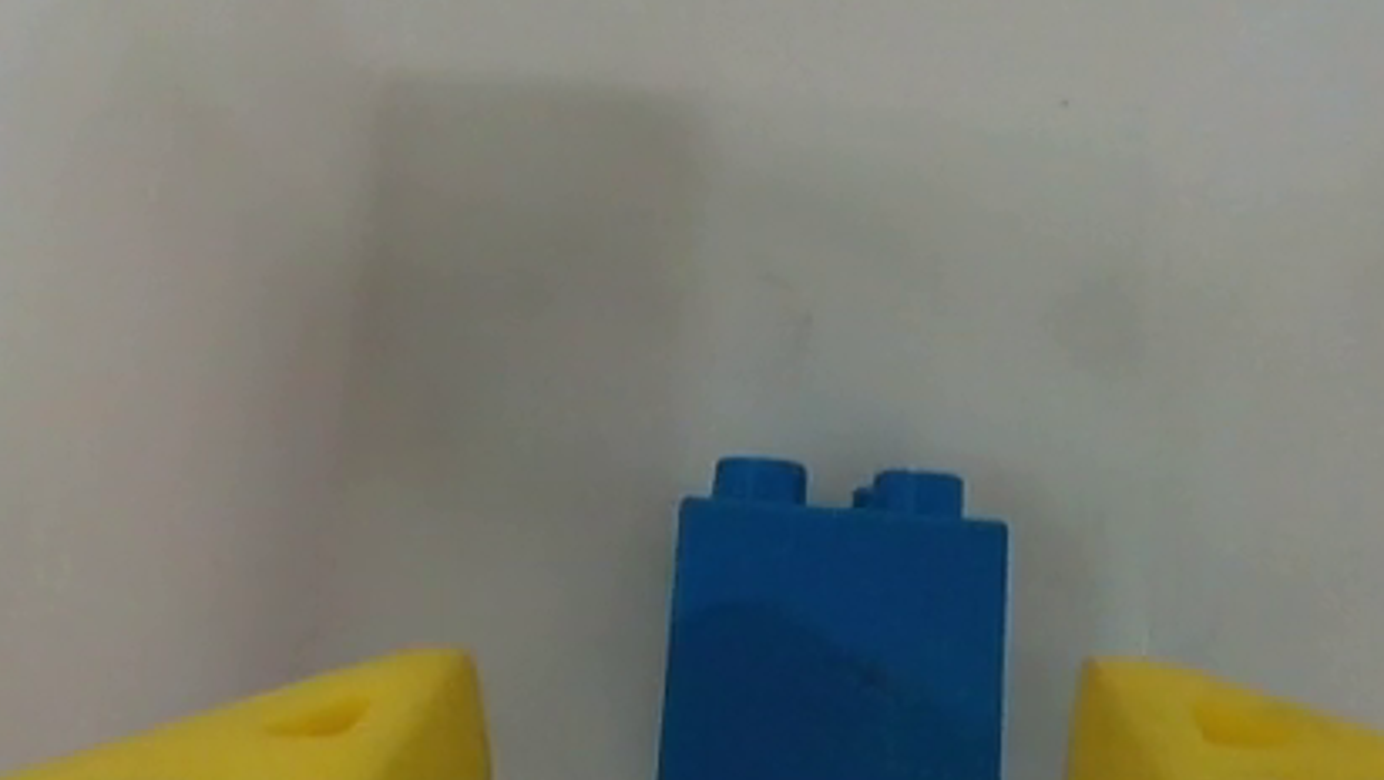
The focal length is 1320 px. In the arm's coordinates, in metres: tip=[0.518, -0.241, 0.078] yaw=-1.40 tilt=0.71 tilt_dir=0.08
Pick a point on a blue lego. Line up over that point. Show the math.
Blue lego: at (831, 704)
Where the gripper would land: (759, 691)
Error right in the image ~ 0.006 m
Error up in the image ~ 0.000 m
Image right, in the arm's axes = (cos(yaw), sin(yaw)) = (cos(-1.40), sin(-1.40)) = (0.170, -0.985)
Image up, in the arm's axes = (-sin(yaw), cos(yaw)) = (0.985, 0.170)
Move = error right * image right + error up * image up = 0.006 * (0.170, -0.985) + 0.000 * (0.985, 0.170) = (0.001, -0.006) m
Target = tip + move = (0.518, -0.241) + (0.001, -0.006) = (0.519, -0.247) m
Distance to move = sqrt(0.001**2 + (-0.006)**2) = 0.006 m
Lined up to begin with (within 0.02 m)? 0.006 < 0.02, so yes
